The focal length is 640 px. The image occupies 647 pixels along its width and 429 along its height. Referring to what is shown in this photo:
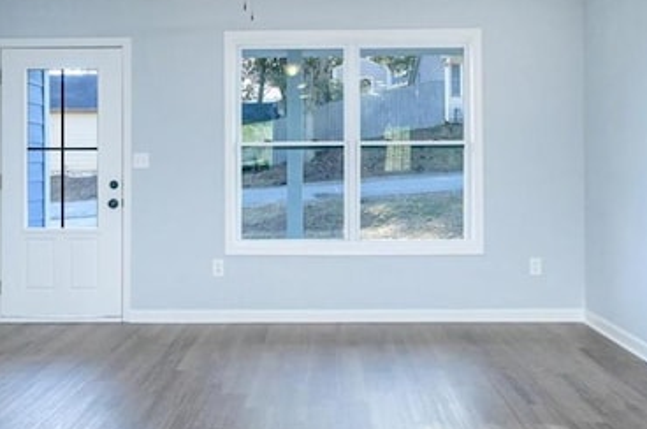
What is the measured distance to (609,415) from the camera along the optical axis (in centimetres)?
316

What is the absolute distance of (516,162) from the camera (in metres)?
4.82

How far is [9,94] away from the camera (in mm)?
4776

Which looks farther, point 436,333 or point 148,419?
point 436,333

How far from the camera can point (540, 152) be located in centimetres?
482

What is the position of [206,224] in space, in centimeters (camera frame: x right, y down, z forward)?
(-89, 7, 484)

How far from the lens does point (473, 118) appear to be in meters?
4.82

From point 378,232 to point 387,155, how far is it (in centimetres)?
60

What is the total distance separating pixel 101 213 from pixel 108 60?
1.17m

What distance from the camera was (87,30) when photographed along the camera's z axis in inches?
187

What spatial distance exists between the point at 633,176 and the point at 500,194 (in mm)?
972

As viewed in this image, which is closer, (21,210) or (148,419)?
(148,419)

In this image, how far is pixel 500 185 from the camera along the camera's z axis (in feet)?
15.8

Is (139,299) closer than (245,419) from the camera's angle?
No

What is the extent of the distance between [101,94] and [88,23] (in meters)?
0.55

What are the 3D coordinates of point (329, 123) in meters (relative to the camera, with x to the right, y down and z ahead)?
(0.05, -0.71, 4.91)

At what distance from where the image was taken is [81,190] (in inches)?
191

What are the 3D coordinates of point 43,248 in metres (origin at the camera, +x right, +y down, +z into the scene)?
(-2.16, 0.26, 4.87)

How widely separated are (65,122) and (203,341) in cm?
201

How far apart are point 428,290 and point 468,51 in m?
1.84

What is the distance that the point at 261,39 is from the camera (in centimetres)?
476
